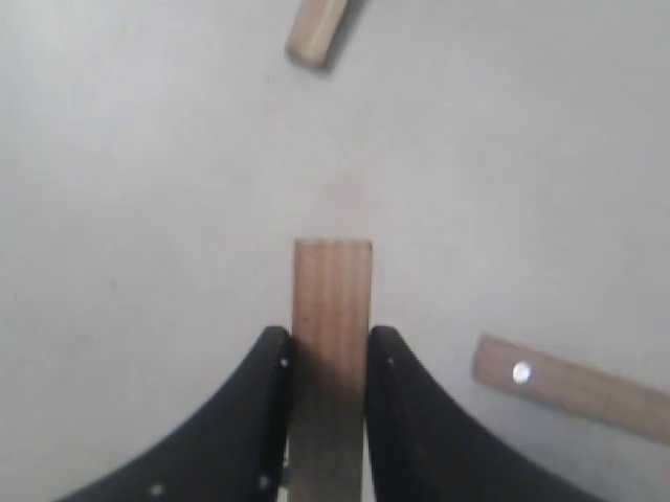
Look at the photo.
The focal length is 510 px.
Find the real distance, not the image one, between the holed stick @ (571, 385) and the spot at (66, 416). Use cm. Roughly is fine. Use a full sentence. From the holed stick @ (571, 385) to the spot at (66, 416) it is 21 cm.
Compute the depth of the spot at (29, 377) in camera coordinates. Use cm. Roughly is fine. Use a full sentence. In this image, the depth of the spot at (29, 377) is roughly 22 cm.
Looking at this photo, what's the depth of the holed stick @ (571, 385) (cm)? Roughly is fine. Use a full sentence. From where the picture was taken, the holed stick @ (571, 385) is about 21 cm away.
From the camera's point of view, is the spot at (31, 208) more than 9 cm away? Yes
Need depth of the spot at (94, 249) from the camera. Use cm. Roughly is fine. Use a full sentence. The spot at (94, 249) sits 22 cm from the camera.
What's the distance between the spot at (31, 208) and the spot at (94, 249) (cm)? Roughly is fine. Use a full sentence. Measured point to point, the spot at (31, 208) and the spot at (94, 249) are 3 cm apart.
